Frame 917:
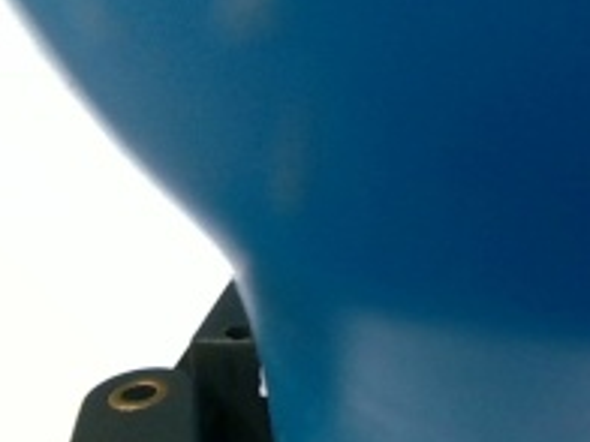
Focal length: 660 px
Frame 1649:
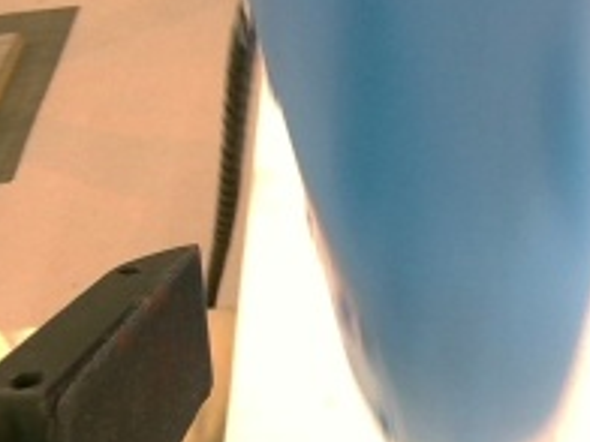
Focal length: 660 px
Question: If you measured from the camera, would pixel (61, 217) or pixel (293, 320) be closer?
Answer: pixel (293, 320)

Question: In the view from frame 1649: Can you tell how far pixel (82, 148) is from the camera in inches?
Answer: 43.9 inches

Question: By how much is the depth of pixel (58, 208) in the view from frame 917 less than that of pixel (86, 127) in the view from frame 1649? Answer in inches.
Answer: 34.8 inches

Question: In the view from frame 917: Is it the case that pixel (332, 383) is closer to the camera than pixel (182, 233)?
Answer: yes

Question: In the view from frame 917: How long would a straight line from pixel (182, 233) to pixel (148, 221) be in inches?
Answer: 0.6 inches

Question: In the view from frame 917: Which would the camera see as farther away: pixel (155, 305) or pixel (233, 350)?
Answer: pixel (155, 305)

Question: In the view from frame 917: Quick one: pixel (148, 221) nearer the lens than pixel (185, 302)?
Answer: no

